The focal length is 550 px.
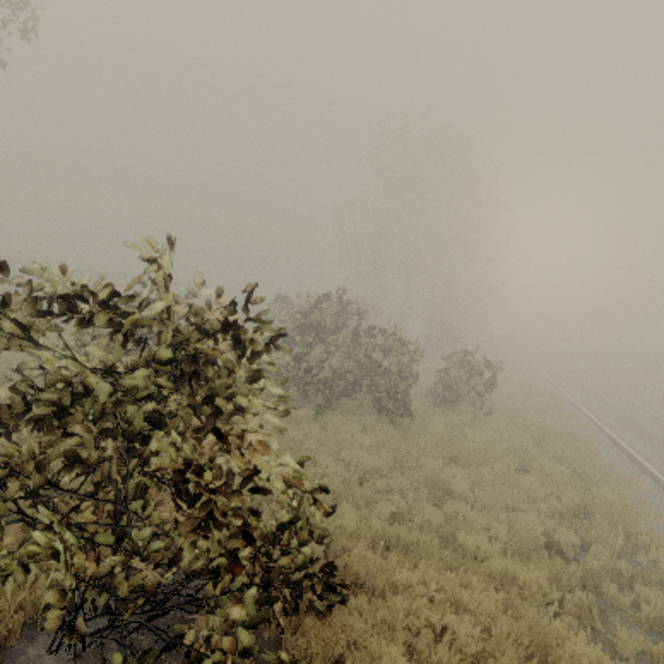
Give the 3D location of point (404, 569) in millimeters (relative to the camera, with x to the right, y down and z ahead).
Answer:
(936, 2987, 7033)

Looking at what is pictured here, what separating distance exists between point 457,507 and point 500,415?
1170 cm

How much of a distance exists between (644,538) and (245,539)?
31.5ft

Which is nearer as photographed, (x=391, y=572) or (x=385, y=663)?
(x=385, y=663)

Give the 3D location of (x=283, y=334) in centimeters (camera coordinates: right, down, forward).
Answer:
(-39, 1, 452)

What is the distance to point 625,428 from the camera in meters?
23.3

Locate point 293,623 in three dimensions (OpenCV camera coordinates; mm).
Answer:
(-408, 3184, 6143)

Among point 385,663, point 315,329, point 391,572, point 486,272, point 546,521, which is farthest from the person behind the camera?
point 486,272

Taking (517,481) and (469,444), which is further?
(469,444)

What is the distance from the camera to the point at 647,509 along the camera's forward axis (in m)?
12.7

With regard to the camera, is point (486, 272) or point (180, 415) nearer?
point (180, 415)

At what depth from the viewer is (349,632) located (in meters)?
5.73

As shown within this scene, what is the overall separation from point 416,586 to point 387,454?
5520mm

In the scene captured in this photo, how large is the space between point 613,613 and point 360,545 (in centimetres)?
366

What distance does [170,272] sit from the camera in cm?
459

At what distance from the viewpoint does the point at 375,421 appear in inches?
609

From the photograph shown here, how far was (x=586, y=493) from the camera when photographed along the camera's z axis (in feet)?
41.0

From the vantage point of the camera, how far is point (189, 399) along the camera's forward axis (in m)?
3.69

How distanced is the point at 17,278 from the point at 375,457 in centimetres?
839

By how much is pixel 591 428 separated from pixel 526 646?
1823 centimetres

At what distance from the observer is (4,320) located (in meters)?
3.74

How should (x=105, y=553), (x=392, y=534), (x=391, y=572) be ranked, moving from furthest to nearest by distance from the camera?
(x=392, y=534)
(x=391, y=572)
(x=105, y=553)
